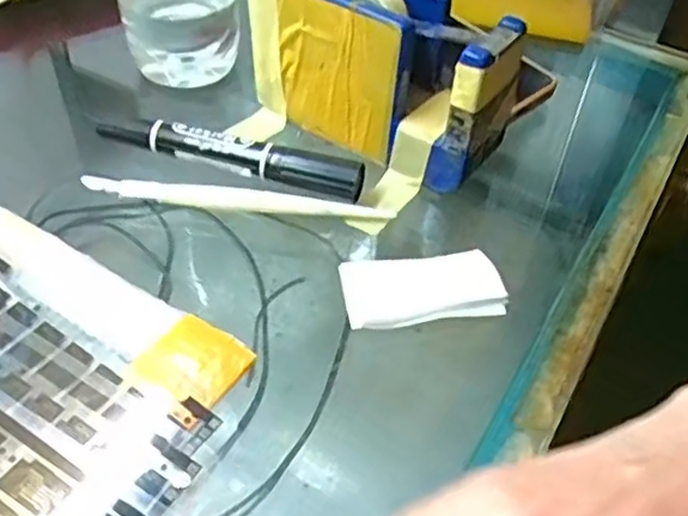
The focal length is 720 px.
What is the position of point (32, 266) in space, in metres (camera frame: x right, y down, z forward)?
(-0.135, 0.004, 0.316)

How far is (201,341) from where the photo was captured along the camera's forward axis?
0.289 m

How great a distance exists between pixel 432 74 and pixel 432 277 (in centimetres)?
11.7

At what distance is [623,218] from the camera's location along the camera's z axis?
367 millimetres

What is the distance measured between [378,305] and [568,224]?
349mm

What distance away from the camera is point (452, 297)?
0.311 metres

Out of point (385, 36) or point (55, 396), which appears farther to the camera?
point (385, 36)

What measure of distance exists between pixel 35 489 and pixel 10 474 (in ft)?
0.036

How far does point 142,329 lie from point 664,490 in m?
0.199

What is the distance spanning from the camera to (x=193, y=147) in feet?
1.196

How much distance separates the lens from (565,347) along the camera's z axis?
1.011 ft

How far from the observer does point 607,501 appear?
0.682 ft

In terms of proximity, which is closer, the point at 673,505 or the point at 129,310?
the point at 673,505

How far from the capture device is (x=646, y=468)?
21.6 centimetres

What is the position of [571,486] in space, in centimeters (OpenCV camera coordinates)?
(6.9, 6.9, 21.5)

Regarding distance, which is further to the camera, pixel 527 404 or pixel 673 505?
pixel 527 404

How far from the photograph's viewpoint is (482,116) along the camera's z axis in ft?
1.113

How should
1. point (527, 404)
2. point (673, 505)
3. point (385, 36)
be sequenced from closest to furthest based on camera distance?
point (673, 505)
point (527, 404)
point (385, 36)

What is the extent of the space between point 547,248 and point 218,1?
32.8cm

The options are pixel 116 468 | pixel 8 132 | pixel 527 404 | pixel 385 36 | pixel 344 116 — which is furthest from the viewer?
pixel 8 132

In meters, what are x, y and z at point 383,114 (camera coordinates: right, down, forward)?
(0.020, -0.071, 0.357)

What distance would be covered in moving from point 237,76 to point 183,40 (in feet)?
0.141

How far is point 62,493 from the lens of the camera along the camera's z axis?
0.797 ft
